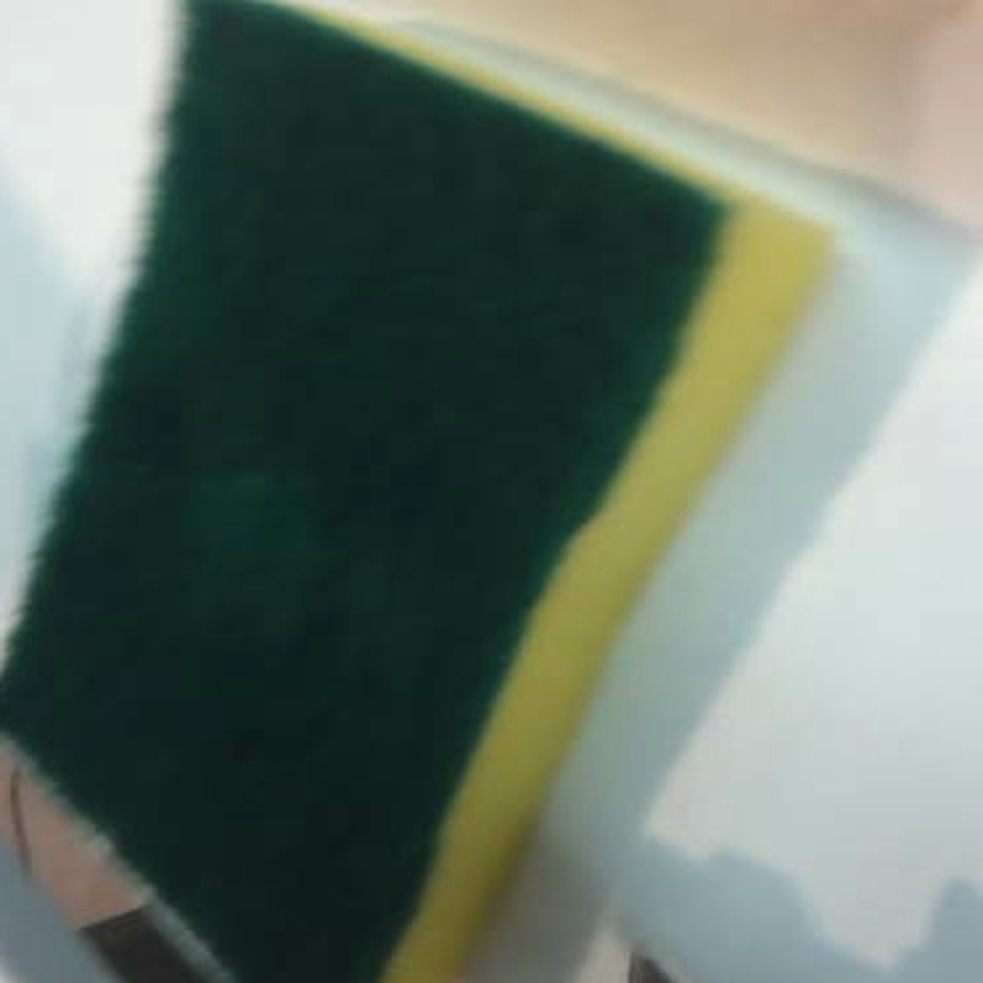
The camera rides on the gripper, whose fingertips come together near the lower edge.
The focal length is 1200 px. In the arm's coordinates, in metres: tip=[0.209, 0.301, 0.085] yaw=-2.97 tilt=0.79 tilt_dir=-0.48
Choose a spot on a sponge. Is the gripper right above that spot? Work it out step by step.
Sponge: at (376, 617)
Spot straight below the gripper: (535, 823)
Gap right in the picture ~ -0.011 m
Gap up in the picture ~ 0.022 m
Picture right, in the arm's axes = (cos(yaw), sin(yaw)) = (cos(-2.97), sin(-2.97)) = (-0.985, -0.171)
Picture up, in the arm's axes = (-sin(yaw), cos(yaw)) = (0.171, -0.985)
Move = gap right * picture right + gap up * picture up = -0.011 * (-0.985, -0.171) + 0.022 * (0.171, -0.985) = (0.015, -0.020) m
Target = tip + move = (0.209, 0.301) + (0.015, -0.020) = (0.224, 0.281) m
Length of the move = sqrt(0.015**2 + (-0.020)**2) = 0.025 m
Lined up (within 0.02 m)? 0.025 >= 0.02, so no
